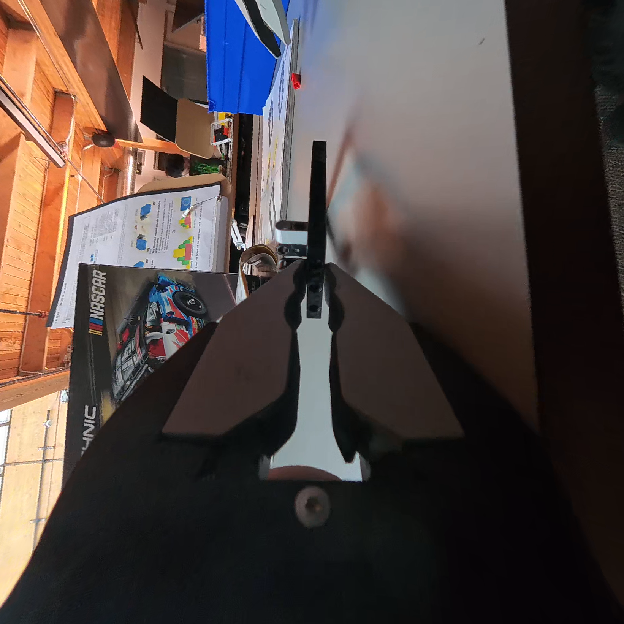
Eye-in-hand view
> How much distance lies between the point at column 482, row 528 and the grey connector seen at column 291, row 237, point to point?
Approximately 4.8 in.
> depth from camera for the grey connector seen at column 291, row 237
Roughly 5.7 in from the viewpoint.
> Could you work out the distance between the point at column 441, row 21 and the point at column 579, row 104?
Just about 2.3 in.
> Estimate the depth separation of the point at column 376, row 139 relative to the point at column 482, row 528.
The gap is 3.7 in.
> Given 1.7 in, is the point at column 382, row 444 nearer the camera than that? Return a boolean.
False
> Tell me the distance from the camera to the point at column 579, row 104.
Estimated at 2.9 in.
